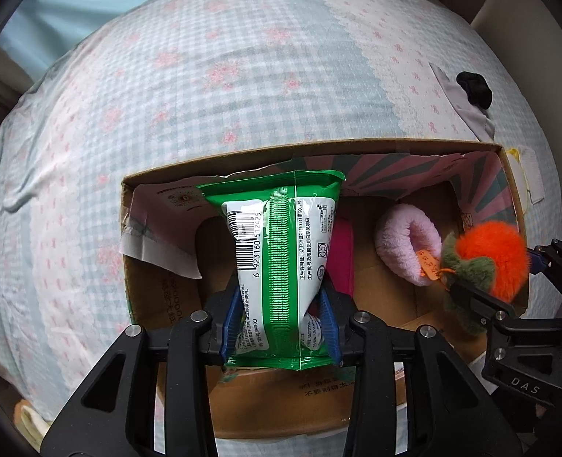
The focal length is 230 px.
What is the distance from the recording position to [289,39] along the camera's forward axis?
232 mm

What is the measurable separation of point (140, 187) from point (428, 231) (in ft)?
0.719

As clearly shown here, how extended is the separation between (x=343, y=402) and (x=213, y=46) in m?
0.416

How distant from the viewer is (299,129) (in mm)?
220

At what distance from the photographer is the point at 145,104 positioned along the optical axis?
8.72 inches

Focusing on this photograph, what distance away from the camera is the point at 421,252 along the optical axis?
166 millimetres

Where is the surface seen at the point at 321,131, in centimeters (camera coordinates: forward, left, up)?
(22.1, -4.3, 10.3)

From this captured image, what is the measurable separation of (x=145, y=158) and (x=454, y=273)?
0.330 meters

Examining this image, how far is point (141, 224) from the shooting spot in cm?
12.1

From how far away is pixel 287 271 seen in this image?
9.2 cm

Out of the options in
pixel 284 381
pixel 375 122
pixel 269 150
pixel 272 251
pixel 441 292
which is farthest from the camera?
pixel 375 122

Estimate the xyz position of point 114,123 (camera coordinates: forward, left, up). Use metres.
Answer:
(0.219, 0.229, 0.140)

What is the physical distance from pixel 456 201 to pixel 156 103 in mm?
390

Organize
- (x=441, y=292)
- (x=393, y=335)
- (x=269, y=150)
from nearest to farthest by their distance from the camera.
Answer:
(x=393, y=335), (x=269, y=150), (x=441, y=292)

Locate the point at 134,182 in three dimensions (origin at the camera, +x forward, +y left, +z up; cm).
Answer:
(11.3, 8.9, 2.7)

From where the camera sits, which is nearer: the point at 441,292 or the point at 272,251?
the point at 272,251

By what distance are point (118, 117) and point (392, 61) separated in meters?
0.402

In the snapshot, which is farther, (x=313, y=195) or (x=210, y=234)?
(x=210, y=234)

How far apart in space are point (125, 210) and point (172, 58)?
272 millimetres

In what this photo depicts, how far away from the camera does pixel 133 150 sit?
0.215m

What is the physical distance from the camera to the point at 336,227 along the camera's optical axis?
171 millimetres

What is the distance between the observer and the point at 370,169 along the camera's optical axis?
14.6 centimetres

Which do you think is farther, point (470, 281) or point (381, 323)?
point (470, 281)
